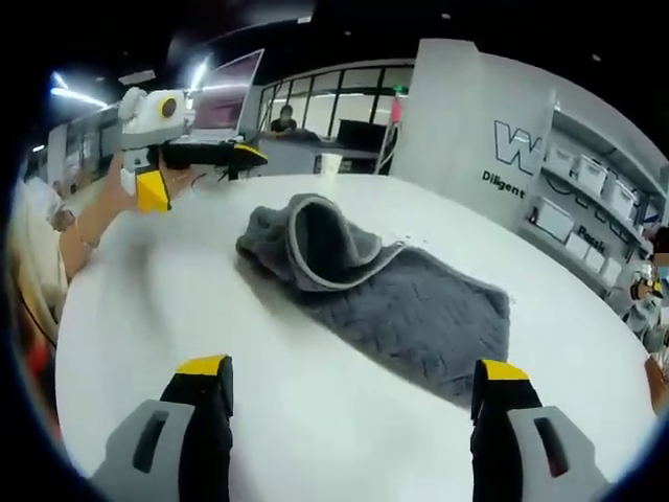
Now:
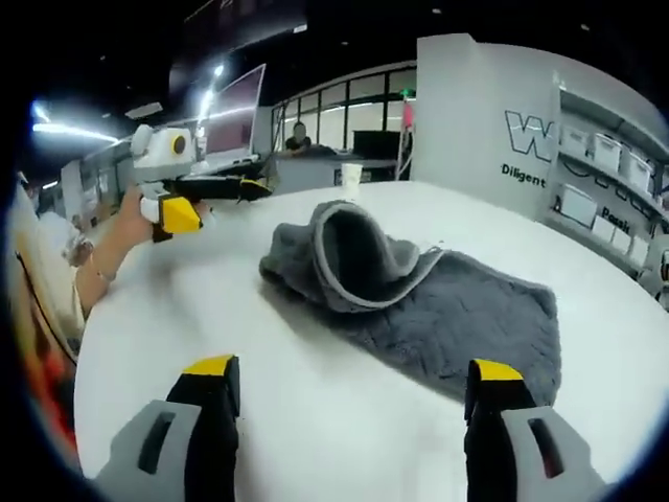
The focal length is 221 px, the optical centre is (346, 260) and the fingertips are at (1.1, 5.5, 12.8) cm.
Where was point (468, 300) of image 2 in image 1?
[423, 291]
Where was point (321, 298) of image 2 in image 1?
[290, 277]
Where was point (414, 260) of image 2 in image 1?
[376, 251]
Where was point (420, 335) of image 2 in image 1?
[375, 315]
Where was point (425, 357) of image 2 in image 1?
[379, 335]
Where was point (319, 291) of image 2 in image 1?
[289, 270]
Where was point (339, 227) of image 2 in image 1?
[309, 217]
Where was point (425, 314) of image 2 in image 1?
[382, 299]
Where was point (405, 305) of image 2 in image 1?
[363, 290]
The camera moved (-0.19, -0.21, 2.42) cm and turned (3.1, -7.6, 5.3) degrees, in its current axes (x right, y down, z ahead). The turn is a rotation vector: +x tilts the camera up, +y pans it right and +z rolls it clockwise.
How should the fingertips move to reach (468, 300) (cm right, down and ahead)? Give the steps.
Match in image 1: (423, 291)
Lens distortion: too large to triangulate
Depth ≈ 19.1 cm
Right of the camera ≈ 12.0 cm
Down from the camera ≈ 4.0 cm
Offset = (right, down, depth) - fingertips = (12.0, 4.0, 19.1) - (1.1, 5.5, 12.8) = (10.9, -1.5, 6.3) cm
Between the fingers? no
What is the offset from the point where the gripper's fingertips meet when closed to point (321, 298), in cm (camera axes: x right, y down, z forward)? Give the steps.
Match in image 1: (290, 277)
Lens distortion: small
Corrected for the turn = (290, 277) rotated by (-3.1, 7.6, -5.3) degrees = (322, 292)
Disparity in y = 292 - 298 = -6 px, too small to triangulate
Depth ≈ 18.5 cm
Right of the camera = (x - centre x) · depth / focal length = (321 - 346) · 18.5 / 221 = -2.1 cm
Down from the camera = (y - centre y) · depth / focal length = (298 - 260) · 18.5 / 221 = 3.2 cm
Offset = (right, down, depth) - fingertips = (-2.1, 3.2, 18.5) - (1.1, 5.5, 12.8) = (-3.2, -2.3, 5.7) cm
Between the fingers? no
